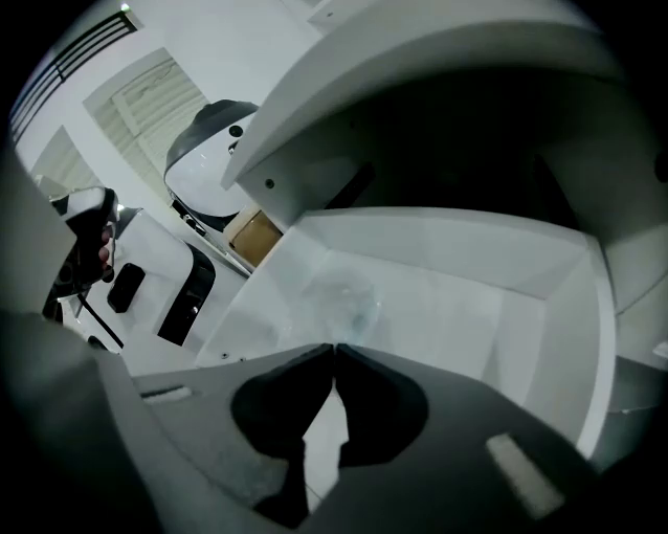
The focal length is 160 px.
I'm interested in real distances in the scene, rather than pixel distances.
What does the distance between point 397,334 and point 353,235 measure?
0.454ft

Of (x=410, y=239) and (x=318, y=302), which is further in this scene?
(x=318, y=302)

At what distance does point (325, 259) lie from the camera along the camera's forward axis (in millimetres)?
292

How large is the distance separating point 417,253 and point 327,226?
130 millimetres

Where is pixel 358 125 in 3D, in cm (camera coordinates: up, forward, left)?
(34.8, 30.8, -6.0)

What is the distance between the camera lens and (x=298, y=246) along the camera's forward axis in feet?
0.854

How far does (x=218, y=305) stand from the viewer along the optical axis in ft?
1.771

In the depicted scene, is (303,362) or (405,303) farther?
(405,303)

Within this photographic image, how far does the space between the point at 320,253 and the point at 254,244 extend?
16.4 cm

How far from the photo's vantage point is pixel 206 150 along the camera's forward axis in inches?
15.34

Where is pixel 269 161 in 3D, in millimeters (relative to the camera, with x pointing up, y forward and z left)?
(165, 212, 101)

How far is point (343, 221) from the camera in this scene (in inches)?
7.83

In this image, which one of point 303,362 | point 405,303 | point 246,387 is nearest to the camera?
point 246,387

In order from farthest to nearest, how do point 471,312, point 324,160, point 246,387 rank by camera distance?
point 324,160, point 471,312, point 246,387

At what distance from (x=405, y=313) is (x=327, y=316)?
111 mm

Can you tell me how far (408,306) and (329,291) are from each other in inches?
4.80

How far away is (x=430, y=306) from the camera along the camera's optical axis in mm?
163

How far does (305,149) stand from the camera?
244 mm

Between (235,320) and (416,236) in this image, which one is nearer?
(416,236)

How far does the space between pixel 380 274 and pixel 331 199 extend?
19.7 centimetres

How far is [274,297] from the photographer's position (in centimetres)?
24.6

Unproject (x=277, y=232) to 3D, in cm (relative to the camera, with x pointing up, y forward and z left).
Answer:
(8.1, 36.2, 13.4)

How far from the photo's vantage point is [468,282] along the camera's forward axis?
0.149 metres
